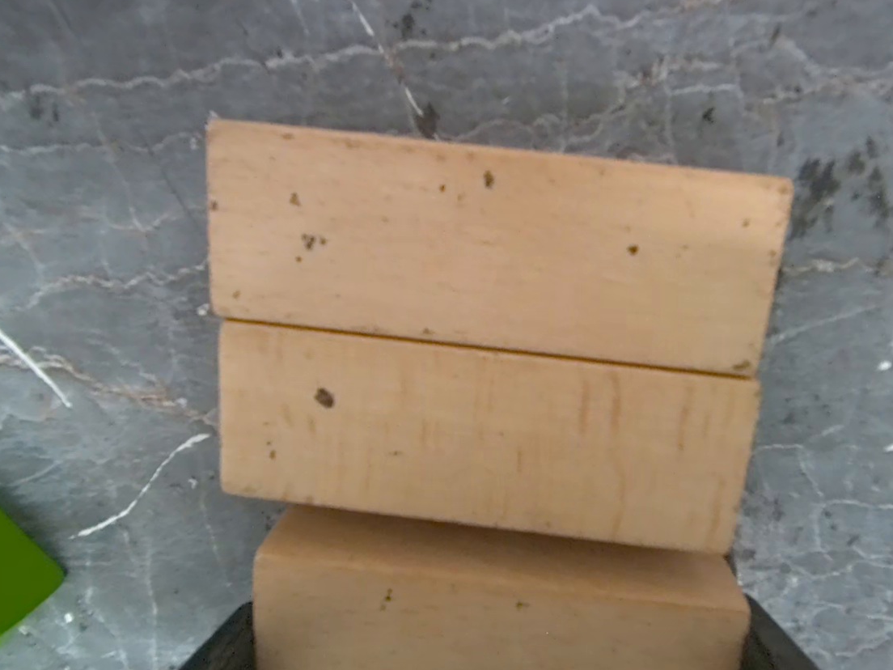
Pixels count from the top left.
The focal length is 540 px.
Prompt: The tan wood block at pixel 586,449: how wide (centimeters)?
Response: Approximately 2.4 cm

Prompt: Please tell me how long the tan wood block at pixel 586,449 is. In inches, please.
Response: Approximately 2.9 in

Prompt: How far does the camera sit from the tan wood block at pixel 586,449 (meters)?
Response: Approximately 0.076 m

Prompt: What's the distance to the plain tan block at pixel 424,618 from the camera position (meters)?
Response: Approximately 0.082 m

